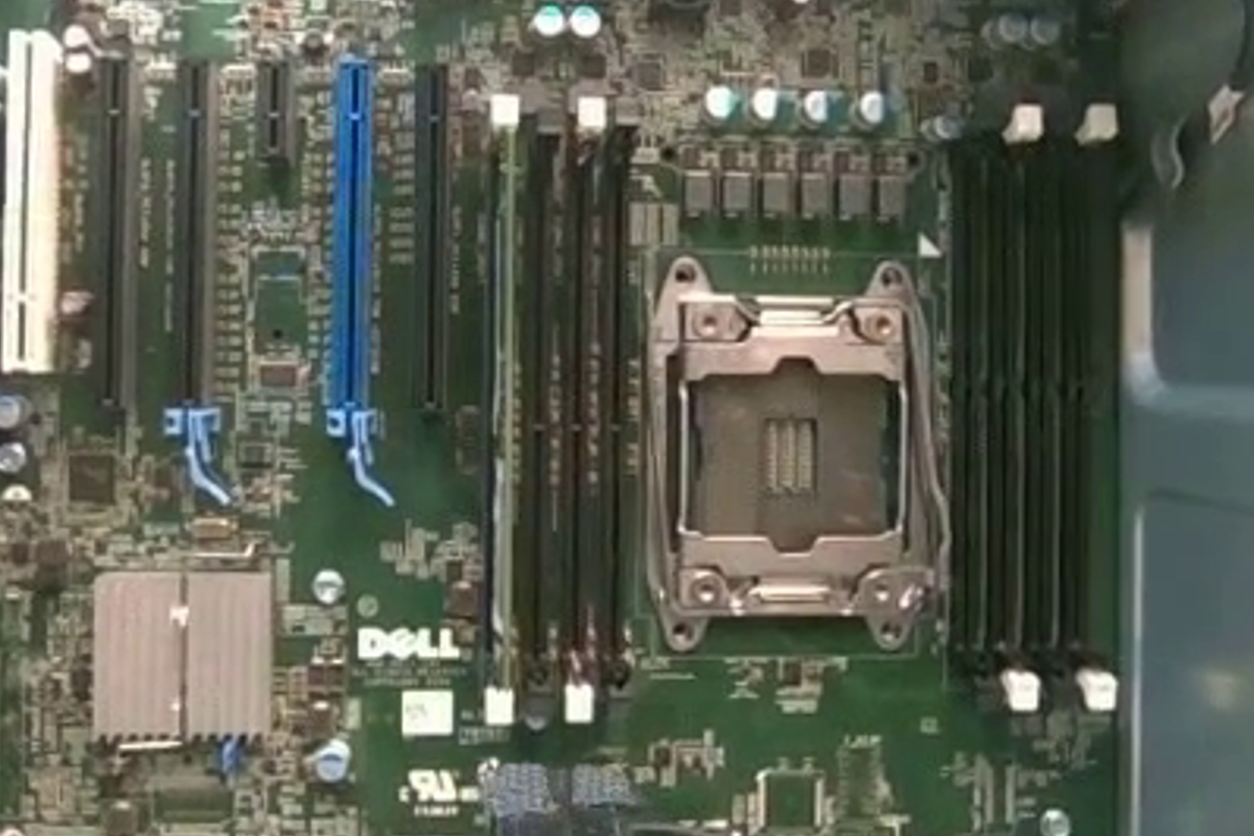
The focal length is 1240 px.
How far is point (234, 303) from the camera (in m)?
0.329
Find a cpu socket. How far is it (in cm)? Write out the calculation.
Location: (787, 441)
Opposite edges: (787, 298), (792, 619)
Size in the image = sqrt((792 - 787)^2 + (619 - 298)^2) = 321 px
Actual size: about 8.6 cm
Depth = focal length * actual size / size in the image = 1240 * 8.6 / 321 = 33.2 cm
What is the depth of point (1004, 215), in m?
0.338
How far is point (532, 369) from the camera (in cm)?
33.0
